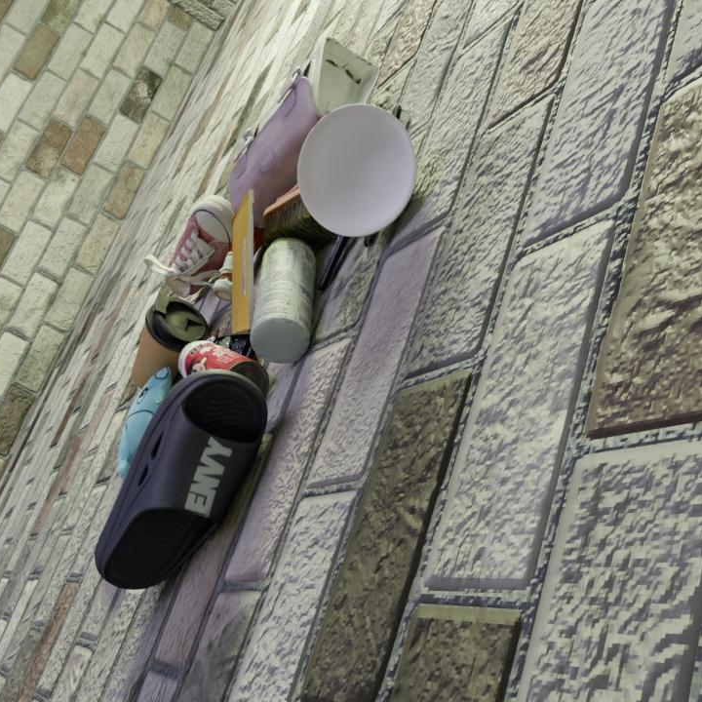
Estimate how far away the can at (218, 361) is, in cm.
95.7
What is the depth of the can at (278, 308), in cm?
91.3
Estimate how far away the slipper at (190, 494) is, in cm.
83.5
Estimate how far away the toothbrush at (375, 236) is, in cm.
89.0
